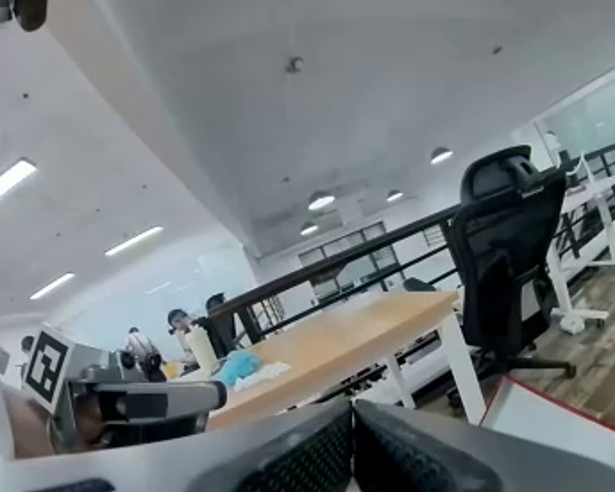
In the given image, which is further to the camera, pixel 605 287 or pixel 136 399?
pixel 605 287

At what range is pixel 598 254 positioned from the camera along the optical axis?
170.0cm

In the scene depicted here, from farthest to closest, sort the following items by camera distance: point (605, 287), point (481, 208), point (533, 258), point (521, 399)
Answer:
1. point (605, 287)
2. point (533, 258)
3. point (481, 208)
4. point (521, 399)

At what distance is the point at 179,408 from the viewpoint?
0.179 meters

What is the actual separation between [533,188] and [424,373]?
1.334 metres

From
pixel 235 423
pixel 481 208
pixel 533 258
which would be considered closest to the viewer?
pixel 235 423

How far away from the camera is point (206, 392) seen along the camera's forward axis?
19.2cm

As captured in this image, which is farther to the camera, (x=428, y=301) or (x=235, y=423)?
(x=428, y=301)

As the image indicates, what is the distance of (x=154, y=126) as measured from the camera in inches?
61.96

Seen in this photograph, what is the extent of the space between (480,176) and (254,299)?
4.056 feet

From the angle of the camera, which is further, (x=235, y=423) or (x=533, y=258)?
(x=533, y=258)

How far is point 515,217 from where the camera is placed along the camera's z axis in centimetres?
70.1

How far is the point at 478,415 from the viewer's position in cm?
66.9

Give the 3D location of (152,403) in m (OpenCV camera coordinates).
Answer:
(-0.123, 0.116, 0.180)

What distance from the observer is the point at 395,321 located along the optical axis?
0.690 m

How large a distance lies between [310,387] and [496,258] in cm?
72.1

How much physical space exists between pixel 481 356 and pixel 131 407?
1.684 m

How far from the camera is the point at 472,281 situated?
0.820m

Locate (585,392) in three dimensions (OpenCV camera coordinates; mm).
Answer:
(1191, 626, 698)

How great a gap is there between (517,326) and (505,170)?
23.28 inches

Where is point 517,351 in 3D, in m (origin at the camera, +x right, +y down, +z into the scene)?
(0.824, 0.412, 0.825)

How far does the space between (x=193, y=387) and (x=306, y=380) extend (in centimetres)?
47.7

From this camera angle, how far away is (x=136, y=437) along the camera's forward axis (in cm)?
19.0
